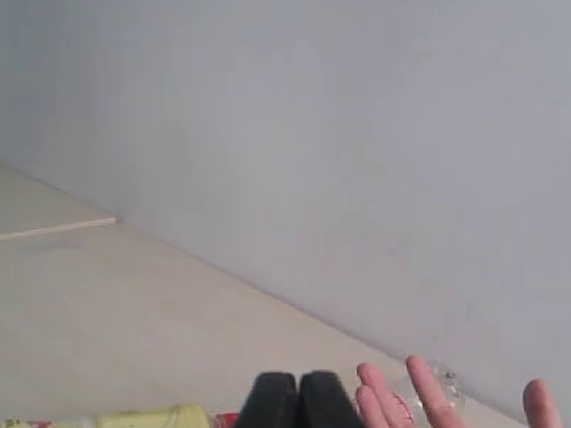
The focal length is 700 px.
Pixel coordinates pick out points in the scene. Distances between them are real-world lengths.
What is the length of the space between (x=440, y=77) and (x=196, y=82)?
372mm

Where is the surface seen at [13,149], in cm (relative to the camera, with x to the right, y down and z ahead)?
(-50.3, -12.0, 131.7)

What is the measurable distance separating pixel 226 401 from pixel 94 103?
615 millimetres

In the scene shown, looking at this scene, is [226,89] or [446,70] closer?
[446,70]

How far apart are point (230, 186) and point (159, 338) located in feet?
0.856

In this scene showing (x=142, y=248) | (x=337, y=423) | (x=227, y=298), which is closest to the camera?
(x=337, y=423)

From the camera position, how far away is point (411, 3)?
0.757 metres

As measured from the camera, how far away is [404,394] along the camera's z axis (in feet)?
2.541

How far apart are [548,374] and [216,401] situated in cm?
34.9

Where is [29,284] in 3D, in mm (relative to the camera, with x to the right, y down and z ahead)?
(-320, 89, 885)

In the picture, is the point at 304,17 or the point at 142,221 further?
the point at 142,221

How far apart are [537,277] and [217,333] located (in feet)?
1.212

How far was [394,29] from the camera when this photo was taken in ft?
2.544

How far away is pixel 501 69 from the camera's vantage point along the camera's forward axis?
0.709m

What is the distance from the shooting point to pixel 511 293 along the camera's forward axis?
2.458 feet

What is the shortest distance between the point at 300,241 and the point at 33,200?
51.2 cm

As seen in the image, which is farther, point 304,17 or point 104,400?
point 304,17

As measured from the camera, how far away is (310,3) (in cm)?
83.9

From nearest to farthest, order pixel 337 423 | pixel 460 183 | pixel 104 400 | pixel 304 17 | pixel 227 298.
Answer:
pixel 337 423
pixel 104 400
pixel 460 183
pixel 304 17
pixel 227 298

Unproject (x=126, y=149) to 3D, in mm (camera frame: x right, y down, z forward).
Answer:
(-250, -102, 1110)

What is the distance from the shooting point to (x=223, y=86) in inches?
37.50

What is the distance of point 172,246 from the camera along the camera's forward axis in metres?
1.086

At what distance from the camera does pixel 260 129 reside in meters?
0.928
